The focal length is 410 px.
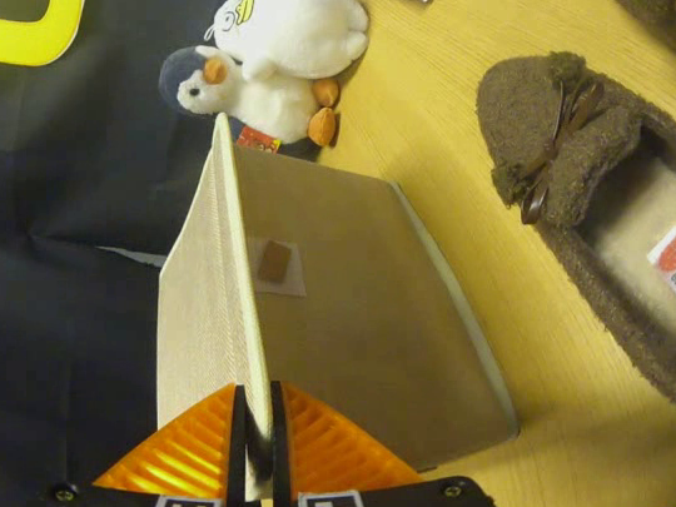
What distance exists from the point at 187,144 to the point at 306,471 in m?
0.920

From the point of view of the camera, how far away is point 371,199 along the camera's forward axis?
0.305 m

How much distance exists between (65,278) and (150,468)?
1003mm

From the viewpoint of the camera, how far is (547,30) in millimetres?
228

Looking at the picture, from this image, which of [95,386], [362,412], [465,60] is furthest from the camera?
[95,386]

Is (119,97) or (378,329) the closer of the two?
(378,329)

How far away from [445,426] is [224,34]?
0.515m

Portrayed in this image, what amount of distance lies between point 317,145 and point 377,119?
12.6 centimetres

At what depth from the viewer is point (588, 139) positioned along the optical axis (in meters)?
0.133

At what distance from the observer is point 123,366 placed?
0.825 m

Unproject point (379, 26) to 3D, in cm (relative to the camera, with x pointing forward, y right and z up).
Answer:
(41.2, 6.2, 29.9)

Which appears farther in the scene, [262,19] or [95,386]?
[95,386]

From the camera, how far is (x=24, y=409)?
61.9 centimetres

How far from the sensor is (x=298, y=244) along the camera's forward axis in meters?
0.224

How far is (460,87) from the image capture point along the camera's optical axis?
12.33 inches

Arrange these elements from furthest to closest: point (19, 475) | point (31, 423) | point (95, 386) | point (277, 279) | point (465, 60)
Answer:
point (95, 386)
point (31, 423)
point (19, 475)
point (465, 60)
point (277, 279)

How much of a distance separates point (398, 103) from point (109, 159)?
764mm

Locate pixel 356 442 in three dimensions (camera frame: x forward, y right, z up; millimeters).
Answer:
(108, 8, -62)

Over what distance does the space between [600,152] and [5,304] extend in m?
1.070

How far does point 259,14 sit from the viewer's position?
39.8 centimetres

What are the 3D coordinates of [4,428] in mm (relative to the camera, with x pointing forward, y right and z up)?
(561, -650, -443)

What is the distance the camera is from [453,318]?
0.824 ft

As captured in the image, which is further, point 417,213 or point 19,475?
point 19,475
